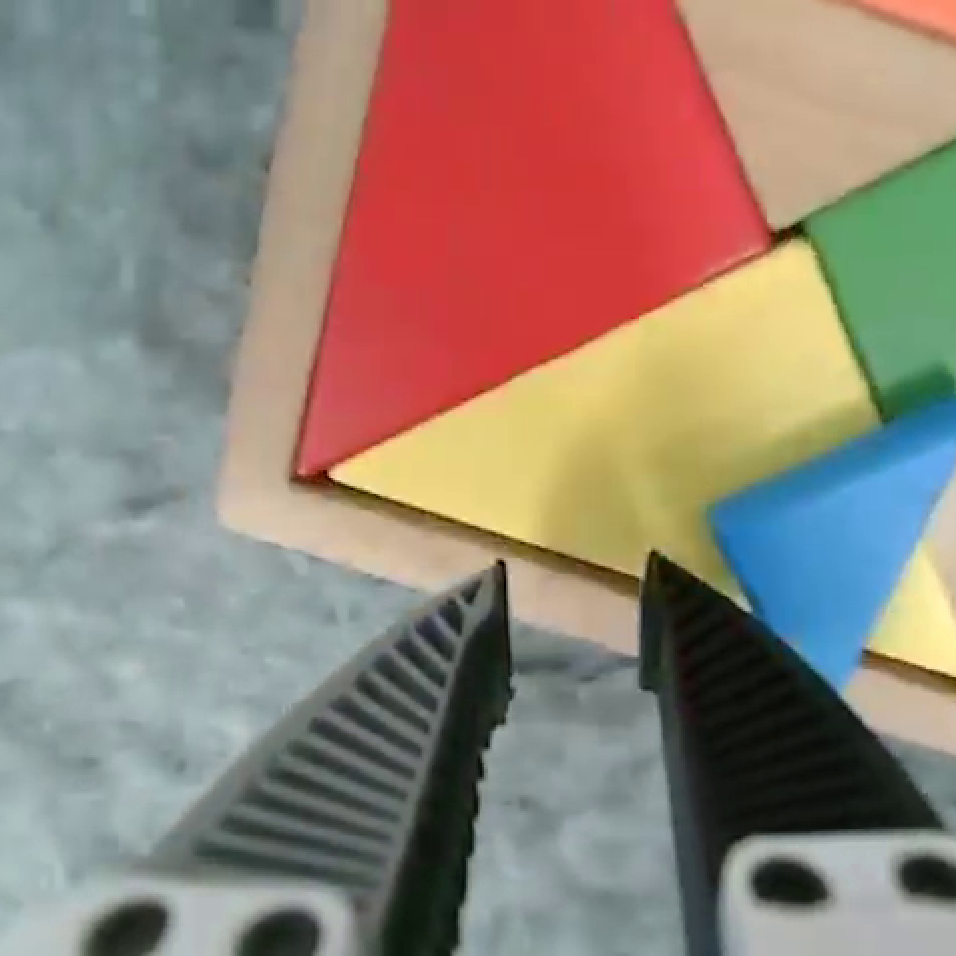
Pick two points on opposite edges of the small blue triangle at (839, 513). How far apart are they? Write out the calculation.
Physical span ≈ 2.0 cm
Endpoints: (771, 478), (914, 551)
Apparent span = sqrt((914 - 771)^2 + (551 - 478)^2) = 161 px
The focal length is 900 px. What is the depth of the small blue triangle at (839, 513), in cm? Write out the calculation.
Depth = focal length * physical span / apparent span = 900 * 2.0 / 161 = 11.2 cm
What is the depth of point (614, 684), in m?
0.142
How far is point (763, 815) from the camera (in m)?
0.083
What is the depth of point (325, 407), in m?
0.121
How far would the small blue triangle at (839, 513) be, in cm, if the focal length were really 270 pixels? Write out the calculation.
Depth = focal length * physical span / apparent span = 270 * 2.0 / 161 = 3.4 cm
